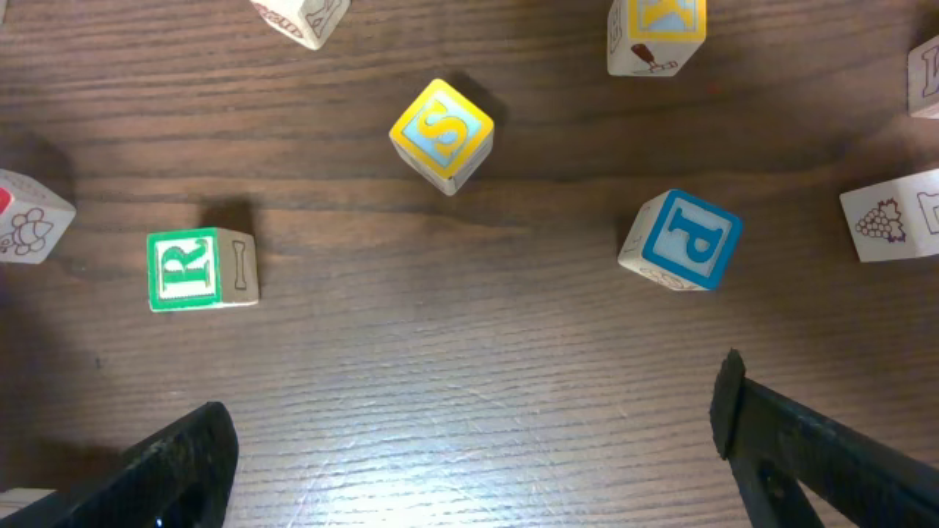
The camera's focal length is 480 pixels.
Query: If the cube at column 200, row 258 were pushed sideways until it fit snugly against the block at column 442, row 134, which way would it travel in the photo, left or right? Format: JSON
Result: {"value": "right"}
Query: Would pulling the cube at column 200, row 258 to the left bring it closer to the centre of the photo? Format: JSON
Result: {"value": "no"}
